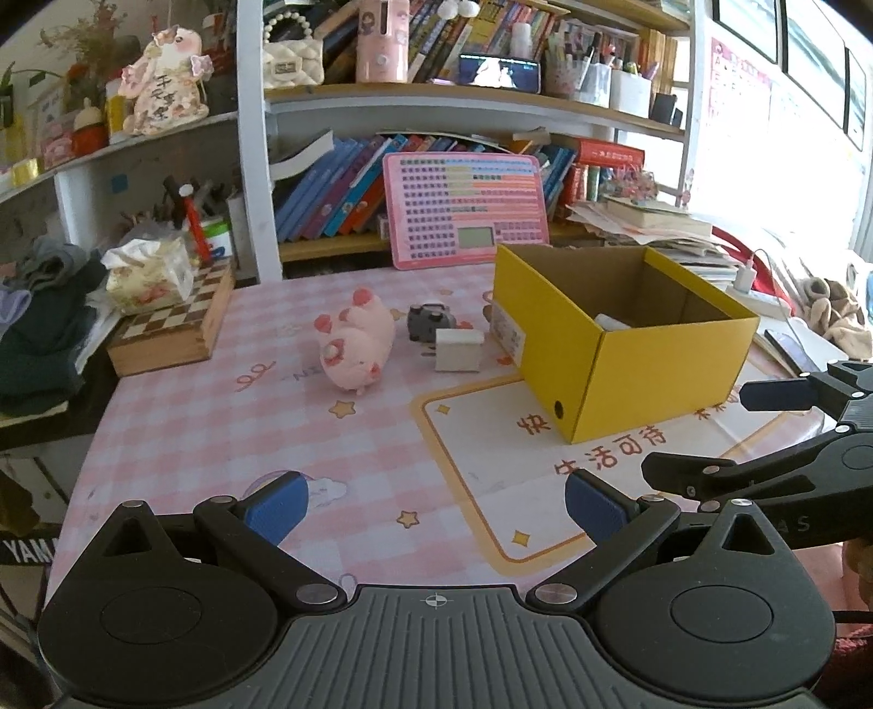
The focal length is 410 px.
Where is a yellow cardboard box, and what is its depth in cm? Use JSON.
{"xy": [655, 376], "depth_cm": 33.6}
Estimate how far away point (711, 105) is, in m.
0.982
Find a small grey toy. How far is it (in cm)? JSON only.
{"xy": [430, 322], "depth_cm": 47.7}
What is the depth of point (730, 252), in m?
0.700
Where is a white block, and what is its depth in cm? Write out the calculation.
Position in the image: (459, 352)
Endpoints: (435, 350), (483, 350)
Apparent span = 483 − 435 = 48 px
Actual span ≈ 5.1 cm
Distance = focal length × actual span / apparent span = 410 × 5.1 / 48 = 43.6 cm
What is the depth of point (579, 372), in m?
0.330
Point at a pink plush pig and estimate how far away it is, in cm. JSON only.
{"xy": [357, 343], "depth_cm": 38.9}
